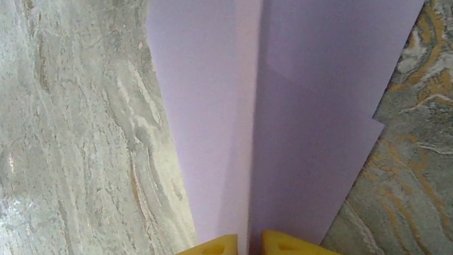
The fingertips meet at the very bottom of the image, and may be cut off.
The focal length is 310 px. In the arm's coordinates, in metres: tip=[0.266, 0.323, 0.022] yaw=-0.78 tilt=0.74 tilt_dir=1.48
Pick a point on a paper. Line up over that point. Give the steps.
Paper: pixel (278, 33)
Where the gripper would land: (256, 245)
Offset right in the image ≈ 0.010 m
Offset up in the image ≈ 0.066 m
Image right, in the arm's axes = (cos(yaw), sin(yaw)) = (cos(-0.78), sin(-0.78)) = (0.711, -0.703)
Image up, in the arm's axes = (-sin(yaw), cos(yaw)) = (0.703, 0.711)
Move = offset right × image right + offset up × image up = 0.010 × (0.711, -0.703) + 0.066 × (0.703, 0.711) = (0.054, 0.040) m
Target = tip + move = (0.266, 0.323) + (0.054, 0.040) = (0.320, 0.363) m
Distance to move = √(0.054² + 0.040²) = 0.067 m
Already lined up (within 0.02 m)? 0.067 ≥ 0.02, so no
